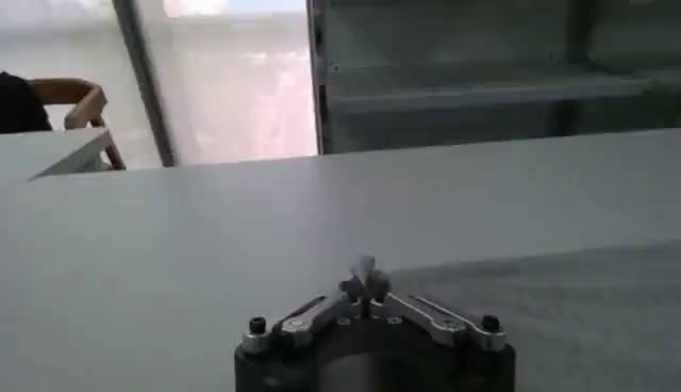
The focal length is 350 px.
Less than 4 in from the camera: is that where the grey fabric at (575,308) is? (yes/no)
No
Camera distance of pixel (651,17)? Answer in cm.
Around 97.8 cm
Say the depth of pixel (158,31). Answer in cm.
Around 136.2 cm
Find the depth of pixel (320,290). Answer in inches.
Around 9.0 in
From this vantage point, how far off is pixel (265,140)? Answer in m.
Around 1.575 m
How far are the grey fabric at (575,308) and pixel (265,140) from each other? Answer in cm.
Around 149.0 cm
